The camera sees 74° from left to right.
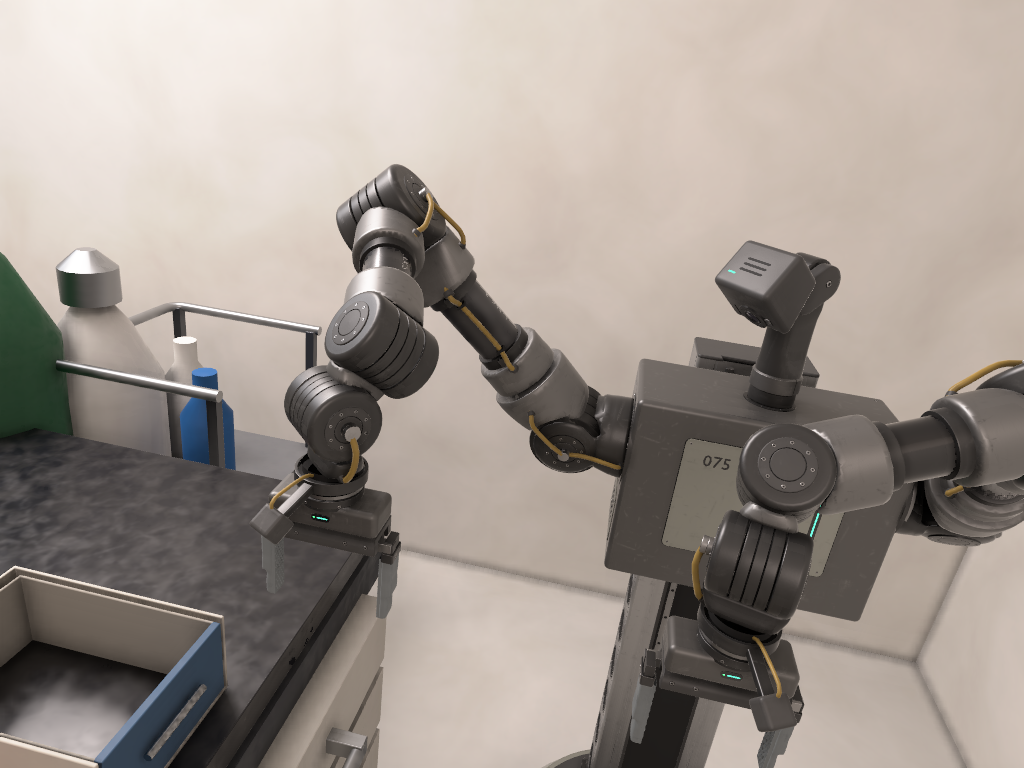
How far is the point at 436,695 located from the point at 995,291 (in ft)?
6.36

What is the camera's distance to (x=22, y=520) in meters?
1.17

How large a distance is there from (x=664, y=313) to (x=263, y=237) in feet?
4.29

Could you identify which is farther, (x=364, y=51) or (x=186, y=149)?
(x=186, y=149)

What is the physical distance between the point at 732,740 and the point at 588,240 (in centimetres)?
150.7

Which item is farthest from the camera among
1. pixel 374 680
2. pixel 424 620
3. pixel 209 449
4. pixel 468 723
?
pixel 424 620

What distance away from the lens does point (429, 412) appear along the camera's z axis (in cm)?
234.4

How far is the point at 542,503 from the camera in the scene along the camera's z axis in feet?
7.85

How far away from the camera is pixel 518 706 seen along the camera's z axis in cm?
197.7

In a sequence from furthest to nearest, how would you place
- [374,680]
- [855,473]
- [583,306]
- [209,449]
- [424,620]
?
[424,620] → [583,306] → [209,449] → [374,680] → [855,473]

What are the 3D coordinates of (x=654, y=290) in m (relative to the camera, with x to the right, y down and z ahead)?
(0.428, -0.281, 2.052)

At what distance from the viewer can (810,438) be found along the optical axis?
21.82 inches

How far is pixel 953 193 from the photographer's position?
5.949 feet

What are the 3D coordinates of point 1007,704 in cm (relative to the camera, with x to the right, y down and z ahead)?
(133.9, 86.6, 184.4)

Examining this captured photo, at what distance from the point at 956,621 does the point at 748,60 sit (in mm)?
1813

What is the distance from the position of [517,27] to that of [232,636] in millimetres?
1653

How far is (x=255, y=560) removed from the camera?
1.15 meters

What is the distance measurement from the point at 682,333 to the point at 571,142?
654 millimetres

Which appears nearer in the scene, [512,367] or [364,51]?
[512,367]

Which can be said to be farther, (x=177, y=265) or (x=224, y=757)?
(x=177, y=265)

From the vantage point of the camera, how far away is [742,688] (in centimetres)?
59.2

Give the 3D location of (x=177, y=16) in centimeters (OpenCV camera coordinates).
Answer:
(-99.0, -108.8, 202.0)

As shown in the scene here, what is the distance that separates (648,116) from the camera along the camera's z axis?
6.176 feet
